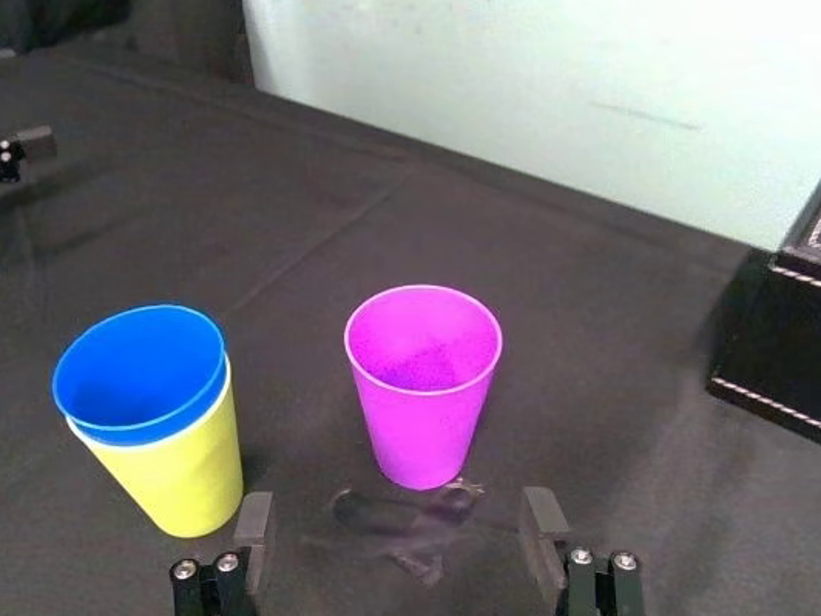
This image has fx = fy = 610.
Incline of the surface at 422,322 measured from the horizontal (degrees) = 83
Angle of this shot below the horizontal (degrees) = 42
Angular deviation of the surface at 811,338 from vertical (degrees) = 0
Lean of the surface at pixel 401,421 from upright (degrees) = 8
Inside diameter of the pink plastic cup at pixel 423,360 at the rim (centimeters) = 6
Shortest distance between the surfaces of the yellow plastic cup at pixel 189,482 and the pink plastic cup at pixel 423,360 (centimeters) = 5
